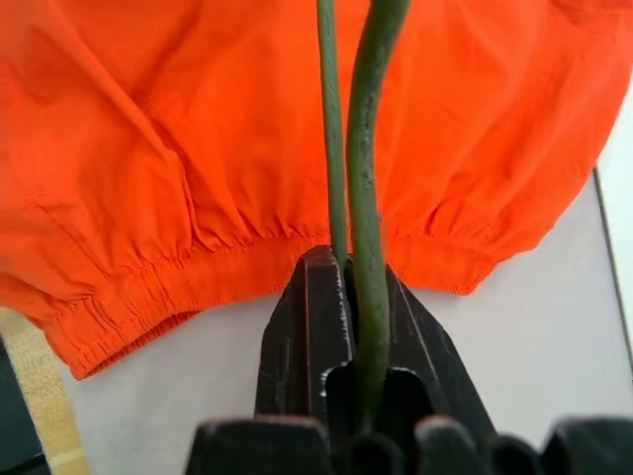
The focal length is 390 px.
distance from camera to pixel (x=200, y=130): 15.7 cm
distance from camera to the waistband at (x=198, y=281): 15.9 cm
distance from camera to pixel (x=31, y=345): 16.4 cm
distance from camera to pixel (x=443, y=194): 17.2 cm
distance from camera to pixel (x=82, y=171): 13.7 cm
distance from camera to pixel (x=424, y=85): 16.5 cm
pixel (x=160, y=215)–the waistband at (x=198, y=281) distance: 3.1 cm
